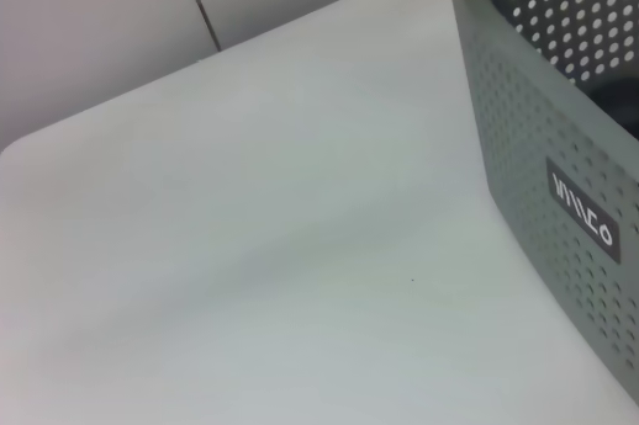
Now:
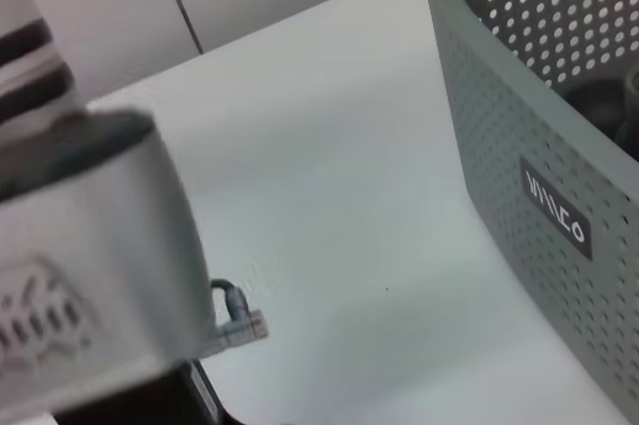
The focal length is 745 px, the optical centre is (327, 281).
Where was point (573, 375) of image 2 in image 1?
[596, 377]
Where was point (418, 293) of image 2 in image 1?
[439, 293]
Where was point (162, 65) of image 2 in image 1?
[180, 62]
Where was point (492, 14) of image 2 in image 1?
[516, 12]
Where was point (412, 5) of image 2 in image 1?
[432, 1]
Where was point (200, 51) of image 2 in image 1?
[218, 48]
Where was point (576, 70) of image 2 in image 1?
[600, 69]
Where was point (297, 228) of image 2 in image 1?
[317, 227]
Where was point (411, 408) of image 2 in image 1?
[432, 409]
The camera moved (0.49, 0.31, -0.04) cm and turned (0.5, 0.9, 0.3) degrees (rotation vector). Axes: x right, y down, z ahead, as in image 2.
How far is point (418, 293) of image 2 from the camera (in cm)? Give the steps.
Same point in image 1: (439, 293)
Lens distortion: small
With the camera's turn undone = (439, 293) rotated by (-0.5, -0.9, -0.3) degrees = (427, 299)
Parallax in x = 427 − 418 = 9 px, too small to triangulate
Estimated depth ≈ 43.5 cm
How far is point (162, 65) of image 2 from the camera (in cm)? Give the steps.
Same point in image 1: (180, 62)
Lens distortion: small
With the camera's turn undone = (180, 62) rotated by (-0.5, -0.9, -0.3) degrees = (167, 69)
Parallax in x = 167 − 162 = 5 px, too small to triangulate
Estimated depth ≈ 76.3 cm
